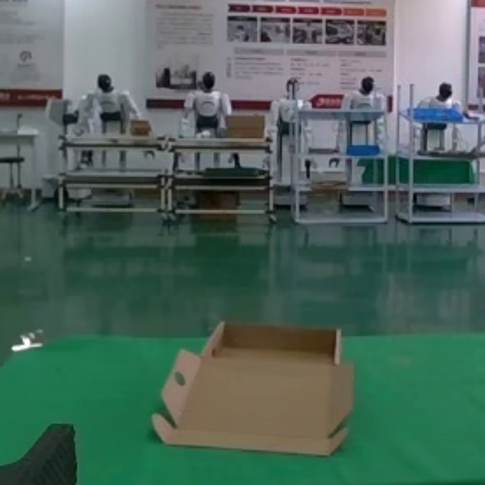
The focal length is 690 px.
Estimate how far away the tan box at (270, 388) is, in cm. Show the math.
Physical span: about 29.7 cm
Endpoints: (166, 381), (352, 394)
Apparent span = sqrt((352 - 166)^2 + (394 - 381)^2) = 186 px
Distance = focal length * physical span / apparent span = 690 * 29.7 / 186 = 110.2 cm
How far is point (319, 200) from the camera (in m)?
7.775
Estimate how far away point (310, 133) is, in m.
7.782
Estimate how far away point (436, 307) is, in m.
4.469
